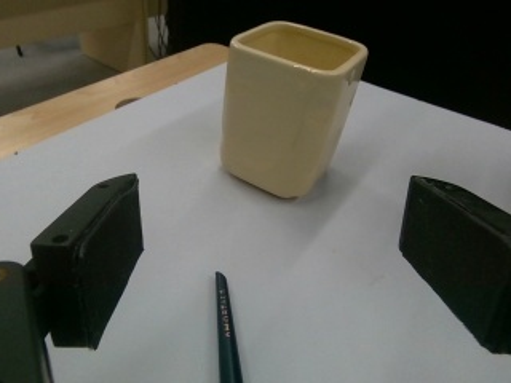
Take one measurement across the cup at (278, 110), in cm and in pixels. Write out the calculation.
Physical size ≈ 12.9 cm
Edges: (254, 184), (306, 28)
Apparent size = √((306 − 254)² + (184 − 28)²) = 164 px
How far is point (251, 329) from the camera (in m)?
0.200
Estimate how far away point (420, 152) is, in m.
0.354
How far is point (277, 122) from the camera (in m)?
0.239
